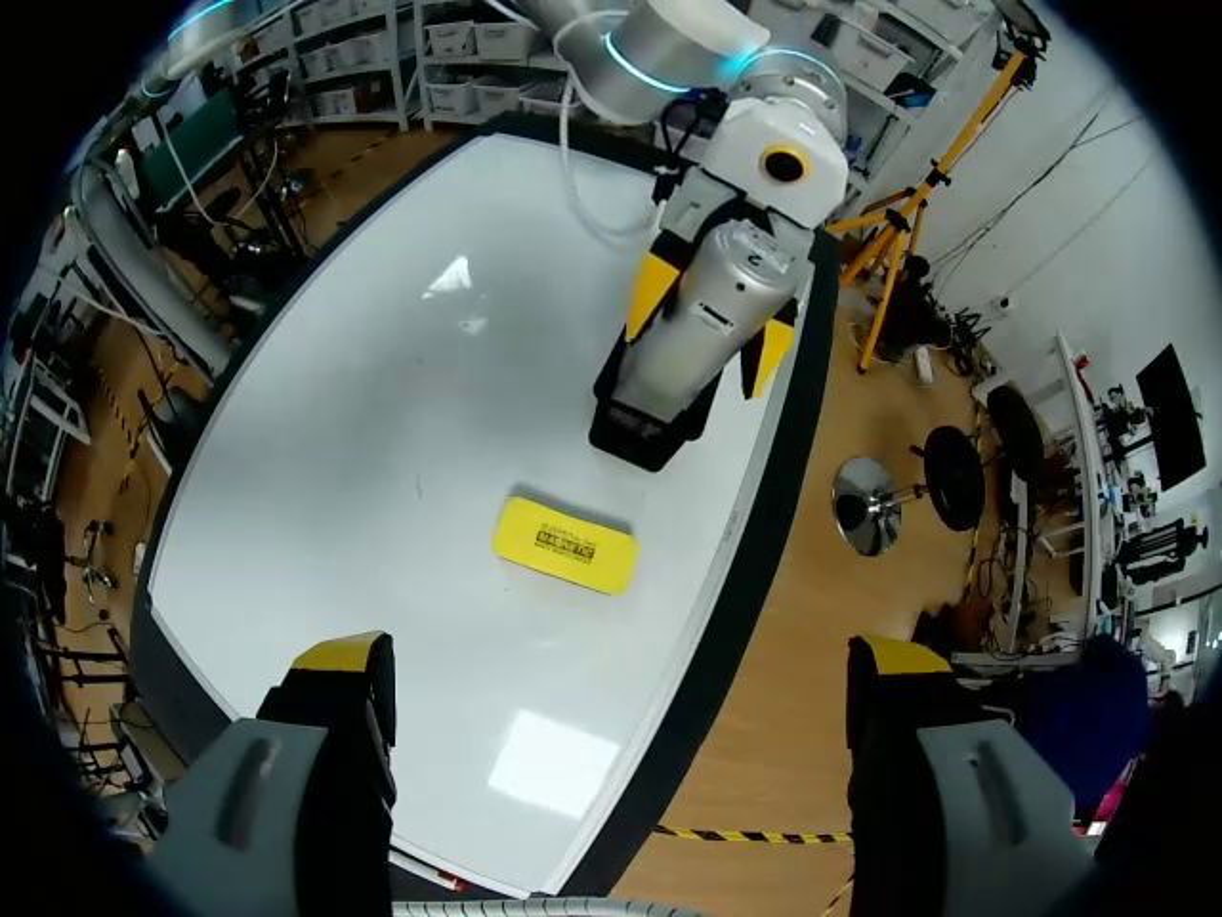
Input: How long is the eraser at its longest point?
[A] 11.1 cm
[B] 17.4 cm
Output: A
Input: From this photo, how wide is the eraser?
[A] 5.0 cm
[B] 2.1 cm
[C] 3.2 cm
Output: A
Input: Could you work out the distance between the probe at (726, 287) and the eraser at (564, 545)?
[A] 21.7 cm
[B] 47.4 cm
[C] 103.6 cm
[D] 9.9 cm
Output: A
